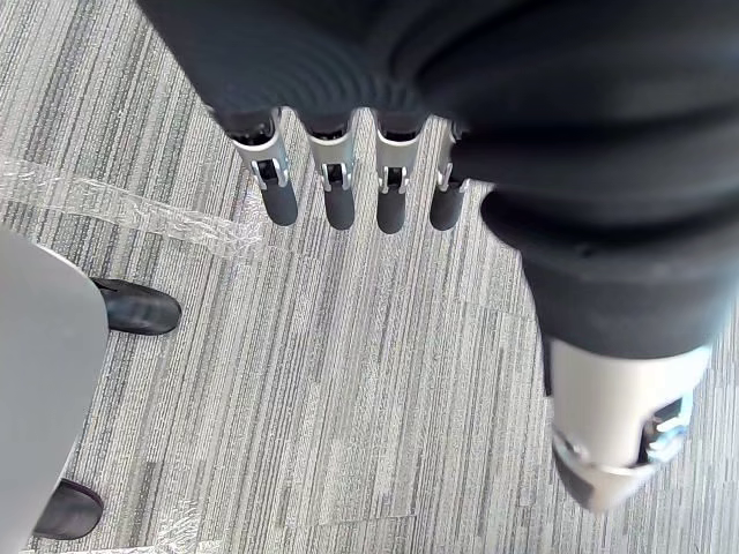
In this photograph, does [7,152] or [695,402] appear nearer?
[7,152]

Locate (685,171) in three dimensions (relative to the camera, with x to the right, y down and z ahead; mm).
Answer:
(31, -12, 36)

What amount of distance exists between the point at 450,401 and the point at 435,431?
0.239ft

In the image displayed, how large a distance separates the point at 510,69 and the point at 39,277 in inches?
9.26

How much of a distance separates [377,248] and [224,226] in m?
0.28

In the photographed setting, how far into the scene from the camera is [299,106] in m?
0.07

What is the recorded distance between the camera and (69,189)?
0.48 metres

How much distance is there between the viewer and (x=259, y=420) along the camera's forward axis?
585mm

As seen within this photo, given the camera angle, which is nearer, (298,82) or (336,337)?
(298,82)

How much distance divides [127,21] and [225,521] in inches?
30.48

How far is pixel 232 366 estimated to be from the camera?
0.57 m

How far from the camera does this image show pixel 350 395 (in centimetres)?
66.8

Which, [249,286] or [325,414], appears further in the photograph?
[325,414]

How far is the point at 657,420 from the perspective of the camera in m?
0.05

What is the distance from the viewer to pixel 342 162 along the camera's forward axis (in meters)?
0.14

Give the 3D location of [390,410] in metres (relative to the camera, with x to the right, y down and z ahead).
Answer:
(0.021, 0.247, 0.710)

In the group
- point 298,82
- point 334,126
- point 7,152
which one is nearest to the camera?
point 298,82

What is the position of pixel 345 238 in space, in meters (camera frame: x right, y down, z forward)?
(-0.067, -0.096, 0.674)

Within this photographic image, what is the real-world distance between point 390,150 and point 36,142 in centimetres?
58.4

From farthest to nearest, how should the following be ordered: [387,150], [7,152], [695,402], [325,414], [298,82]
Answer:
1. [695,402]
2. [325,414]
3. [7,152]
4. [387,150]
5. [298,82]

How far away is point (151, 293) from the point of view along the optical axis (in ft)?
1.66

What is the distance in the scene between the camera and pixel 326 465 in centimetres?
63.8

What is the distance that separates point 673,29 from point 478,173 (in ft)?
0.08
